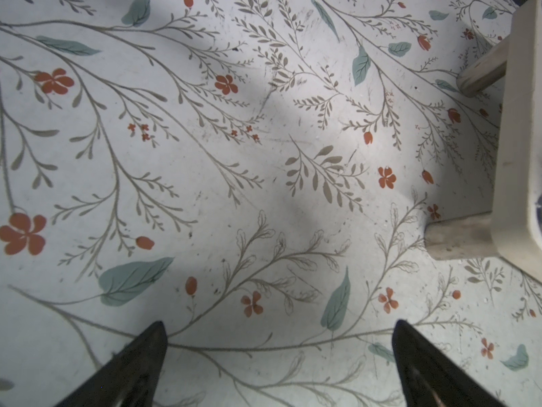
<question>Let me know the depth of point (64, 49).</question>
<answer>Its depth is about 131mm.</answer>
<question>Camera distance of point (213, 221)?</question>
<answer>Roughly 129mm from the viewpoint.</answer>
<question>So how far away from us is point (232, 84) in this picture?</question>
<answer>Close to 152mm.</answer>
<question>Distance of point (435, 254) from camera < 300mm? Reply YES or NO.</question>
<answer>YES</answer>
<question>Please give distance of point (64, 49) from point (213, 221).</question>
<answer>Estimated: 122mm.</answer>
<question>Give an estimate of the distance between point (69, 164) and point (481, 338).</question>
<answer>Around 271mm, point to point.</answer>
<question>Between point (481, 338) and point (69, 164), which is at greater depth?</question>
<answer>Point (481, 338), by depth.</answer>
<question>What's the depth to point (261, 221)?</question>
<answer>135mm.</answer>
